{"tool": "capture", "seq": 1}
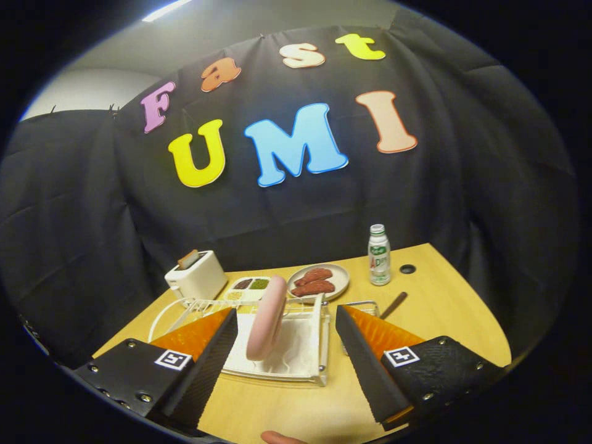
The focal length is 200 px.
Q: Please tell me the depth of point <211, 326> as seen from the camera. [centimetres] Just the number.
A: 10.5
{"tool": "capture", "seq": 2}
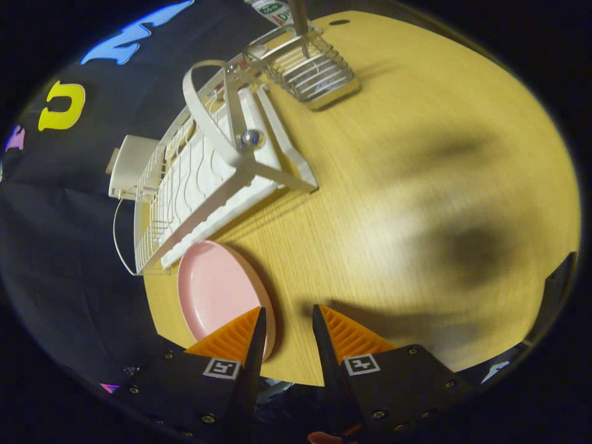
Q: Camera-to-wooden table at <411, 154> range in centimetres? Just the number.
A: 12.2
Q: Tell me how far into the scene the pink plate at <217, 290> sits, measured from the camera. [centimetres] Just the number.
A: 22.9
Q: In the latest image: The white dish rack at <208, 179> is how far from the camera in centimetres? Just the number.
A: 29.4
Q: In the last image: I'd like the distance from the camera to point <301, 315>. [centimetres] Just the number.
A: 15.5
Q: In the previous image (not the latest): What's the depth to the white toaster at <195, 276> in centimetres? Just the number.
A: 58.9
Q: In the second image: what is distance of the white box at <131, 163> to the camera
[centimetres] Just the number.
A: 40.4
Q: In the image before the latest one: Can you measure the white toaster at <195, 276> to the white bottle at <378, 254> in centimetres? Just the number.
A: 56.9
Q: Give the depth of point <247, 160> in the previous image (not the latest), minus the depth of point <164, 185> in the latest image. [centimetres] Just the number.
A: 32.5
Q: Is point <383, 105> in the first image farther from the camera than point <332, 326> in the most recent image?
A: Yes
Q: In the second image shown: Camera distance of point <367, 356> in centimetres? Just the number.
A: 6.4
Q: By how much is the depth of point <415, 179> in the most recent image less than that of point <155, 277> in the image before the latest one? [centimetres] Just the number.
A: 83.1
